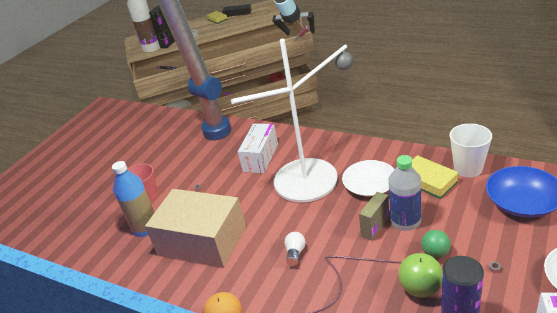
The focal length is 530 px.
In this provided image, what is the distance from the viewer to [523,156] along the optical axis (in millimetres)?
2341

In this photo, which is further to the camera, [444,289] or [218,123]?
[218,123]

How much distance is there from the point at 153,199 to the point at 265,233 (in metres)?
0.339

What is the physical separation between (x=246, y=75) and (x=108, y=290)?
2075 millimetres

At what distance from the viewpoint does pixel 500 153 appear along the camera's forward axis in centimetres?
238.1

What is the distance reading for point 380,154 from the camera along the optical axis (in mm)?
1369

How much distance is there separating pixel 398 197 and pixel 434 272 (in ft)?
0.605

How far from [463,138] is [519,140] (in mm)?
1341

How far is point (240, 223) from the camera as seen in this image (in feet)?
3.941

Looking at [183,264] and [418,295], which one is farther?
[183,264]

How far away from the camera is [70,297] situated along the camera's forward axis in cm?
62.2

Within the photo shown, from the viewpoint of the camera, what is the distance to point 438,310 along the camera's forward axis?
98.2 cm

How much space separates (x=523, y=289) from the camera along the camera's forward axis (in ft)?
3.239

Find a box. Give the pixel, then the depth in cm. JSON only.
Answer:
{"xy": [258, 148], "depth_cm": 135.7}

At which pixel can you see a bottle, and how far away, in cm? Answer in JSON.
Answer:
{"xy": [405, 195], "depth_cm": 108.7}

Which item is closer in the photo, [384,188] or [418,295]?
[418,295]

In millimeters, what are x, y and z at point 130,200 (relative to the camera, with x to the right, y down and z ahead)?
(-333, 98, 1195)

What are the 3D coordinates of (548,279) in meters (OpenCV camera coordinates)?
(0.489, 0.222, 0.965)

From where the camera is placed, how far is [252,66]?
246.5 centimetres

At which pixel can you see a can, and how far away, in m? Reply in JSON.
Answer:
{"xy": [461, 285], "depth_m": 0.876}
